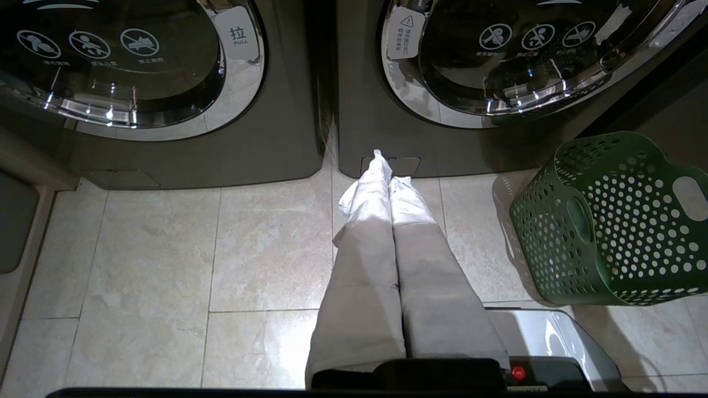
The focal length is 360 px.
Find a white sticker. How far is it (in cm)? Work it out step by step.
Pixel: (406, 21)
Opposite edges: (388, 31), (419, 37)
Apparent size = √((419 - 388)² + (37 - 31)²) = 32 px
Real size ≈ 5.3 cm
Depth = focal length × real size / apparent size = 360 × 5.3 / 32 = 59.6 cm
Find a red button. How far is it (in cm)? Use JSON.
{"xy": [517, 371], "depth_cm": 71.3}
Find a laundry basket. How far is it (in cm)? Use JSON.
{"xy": [613, 235], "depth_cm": 99.6}
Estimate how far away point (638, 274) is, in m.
0.930
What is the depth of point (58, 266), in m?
1.022
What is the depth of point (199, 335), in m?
0.967
